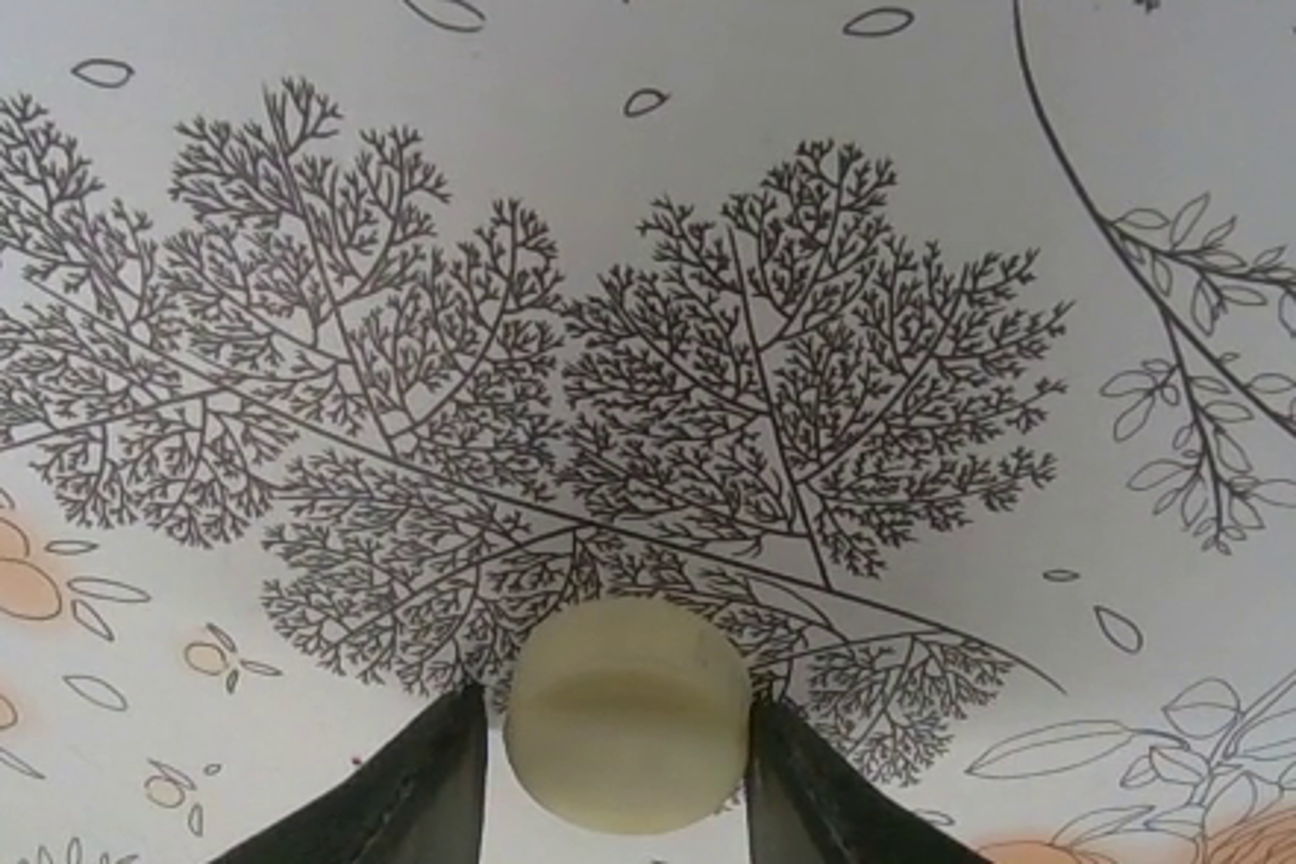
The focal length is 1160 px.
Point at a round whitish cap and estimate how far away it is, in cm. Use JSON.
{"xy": [630, 695], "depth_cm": 13.8}
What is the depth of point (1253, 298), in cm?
11.2
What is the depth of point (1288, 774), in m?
0.148
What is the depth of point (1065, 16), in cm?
9.9
